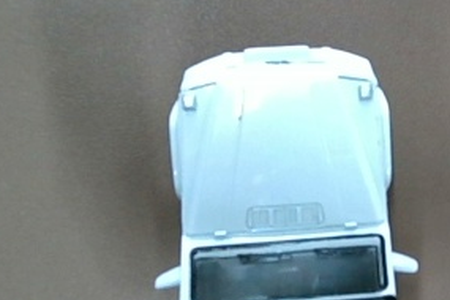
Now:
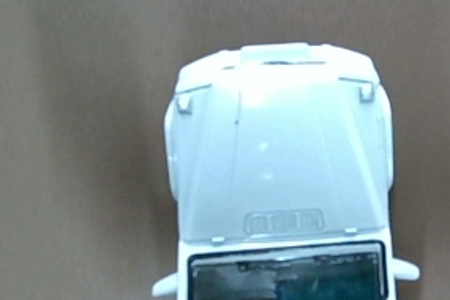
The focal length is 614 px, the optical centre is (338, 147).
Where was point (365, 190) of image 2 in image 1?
moved
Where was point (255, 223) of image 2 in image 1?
moved
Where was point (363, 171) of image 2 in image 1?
moved
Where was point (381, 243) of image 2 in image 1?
moved
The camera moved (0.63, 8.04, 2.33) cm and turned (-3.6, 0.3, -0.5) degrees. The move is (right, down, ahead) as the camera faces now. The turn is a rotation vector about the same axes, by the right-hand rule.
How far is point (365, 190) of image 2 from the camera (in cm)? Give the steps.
In image 1: it moved, so can't triangulate
Depth by eye: about 13.2 cm
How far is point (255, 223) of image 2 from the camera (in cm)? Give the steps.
In image 1: it moved, so can't triangulate
Depth by eye: about 12.9 cm
